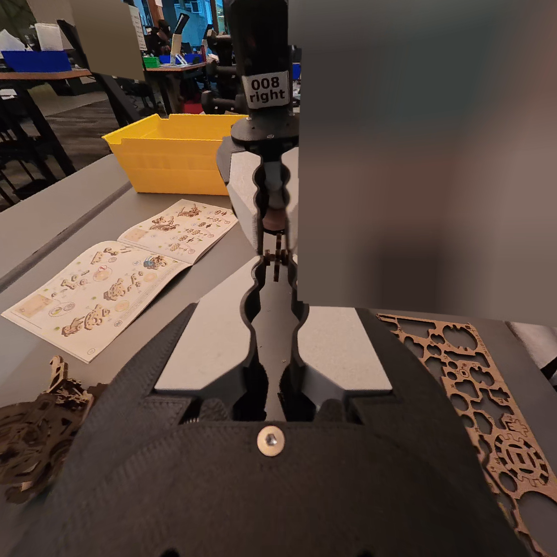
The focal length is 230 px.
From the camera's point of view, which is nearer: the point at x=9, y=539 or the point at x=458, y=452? point at x=458, y=452
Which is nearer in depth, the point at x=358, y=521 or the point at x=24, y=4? point at x=358, y=521
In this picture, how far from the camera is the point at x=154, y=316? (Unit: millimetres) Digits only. 257
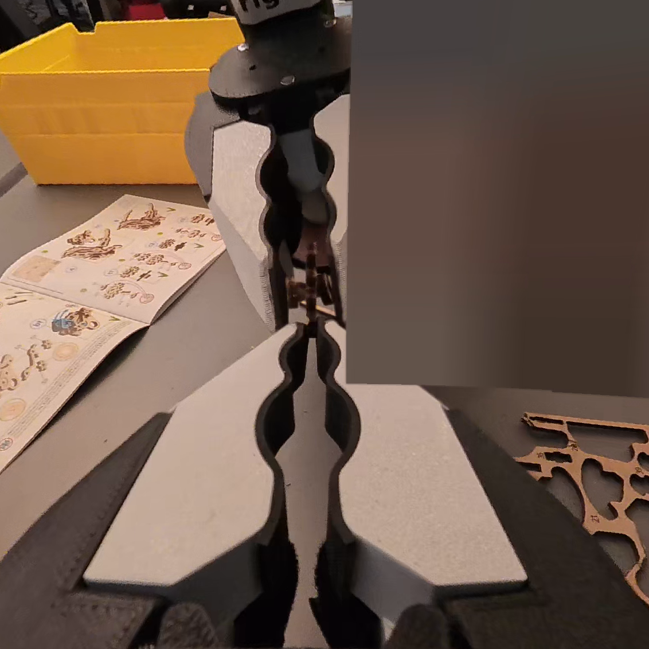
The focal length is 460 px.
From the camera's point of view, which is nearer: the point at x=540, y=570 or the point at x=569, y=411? point at x=540, y=570
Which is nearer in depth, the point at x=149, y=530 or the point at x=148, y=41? point at x=149, y=530
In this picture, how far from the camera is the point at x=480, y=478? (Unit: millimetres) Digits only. 78
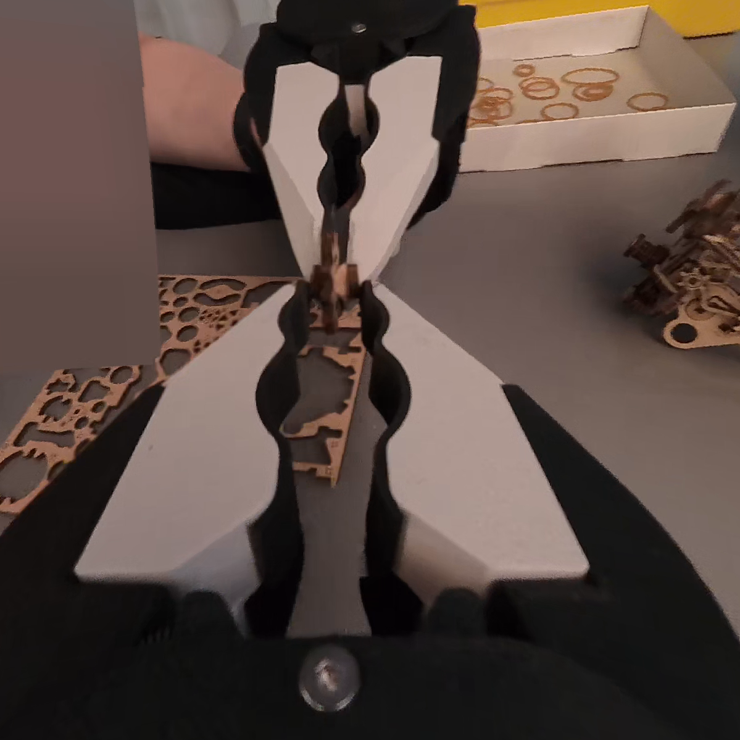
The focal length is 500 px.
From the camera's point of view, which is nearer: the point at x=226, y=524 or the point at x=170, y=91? point at x=226, y=524
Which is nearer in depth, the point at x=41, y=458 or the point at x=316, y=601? point at x=316, y=601
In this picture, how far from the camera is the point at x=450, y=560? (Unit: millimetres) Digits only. 69
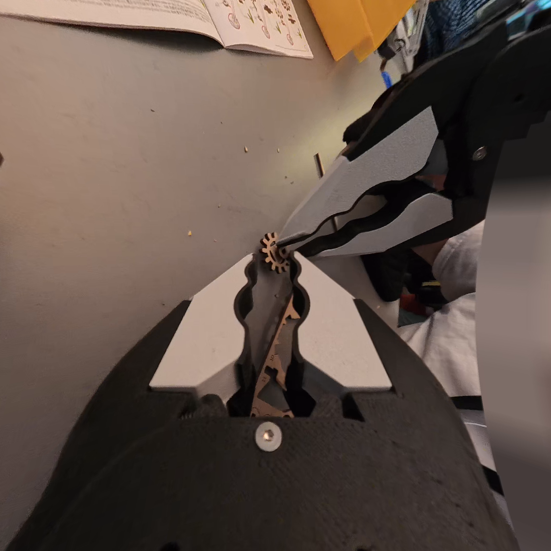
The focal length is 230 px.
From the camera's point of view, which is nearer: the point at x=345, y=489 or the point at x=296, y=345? point at x=345, y=489
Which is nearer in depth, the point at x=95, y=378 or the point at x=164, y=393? point at x=164, y=393
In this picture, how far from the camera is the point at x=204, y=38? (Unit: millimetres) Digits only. 155
